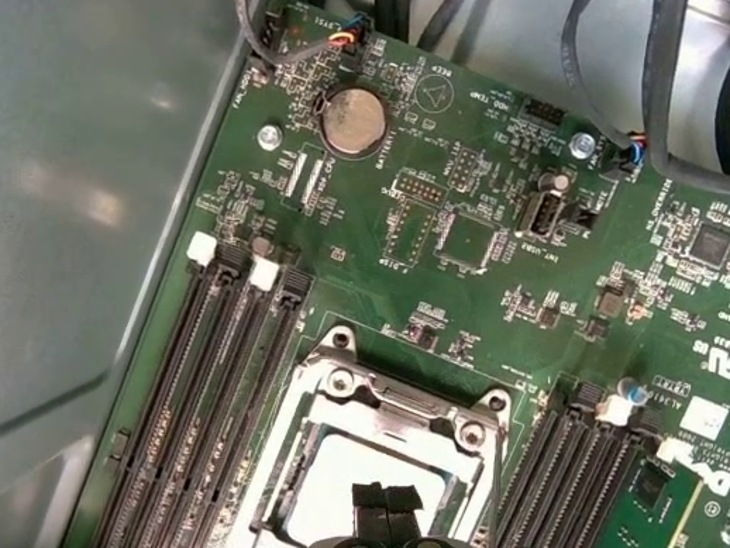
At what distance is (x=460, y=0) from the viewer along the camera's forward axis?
0.633ft

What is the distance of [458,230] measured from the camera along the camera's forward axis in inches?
7.20

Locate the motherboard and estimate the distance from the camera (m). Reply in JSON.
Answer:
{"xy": [465, 155], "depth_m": 0.182}

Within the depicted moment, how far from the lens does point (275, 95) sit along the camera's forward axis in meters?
0.18

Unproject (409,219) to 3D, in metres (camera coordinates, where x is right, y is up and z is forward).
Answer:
(0.014, 0.018, 0.183)

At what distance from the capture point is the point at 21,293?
11.2 cm

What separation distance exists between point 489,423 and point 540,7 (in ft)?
0.47

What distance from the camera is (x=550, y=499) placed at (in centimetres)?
18.3

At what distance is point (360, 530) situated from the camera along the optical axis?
4.96 inches

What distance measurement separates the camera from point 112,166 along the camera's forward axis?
0.423 feet

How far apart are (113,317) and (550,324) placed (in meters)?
0.14

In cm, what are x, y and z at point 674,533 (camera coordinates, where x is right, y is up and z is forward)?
(8.6, -7.2, 15.4)

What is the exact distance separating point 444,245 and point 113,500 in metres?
0.14

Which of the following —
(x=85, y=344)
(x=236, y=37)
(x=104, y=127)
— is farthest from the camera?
(x=236, y=37)

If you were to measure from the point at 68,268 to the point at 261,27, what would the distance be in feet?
0.33

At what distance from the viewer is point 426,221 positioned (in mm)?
183

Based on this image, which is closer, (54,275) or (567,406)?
(54,275)

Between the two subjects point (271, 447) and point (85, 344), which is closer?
point (85, 344)
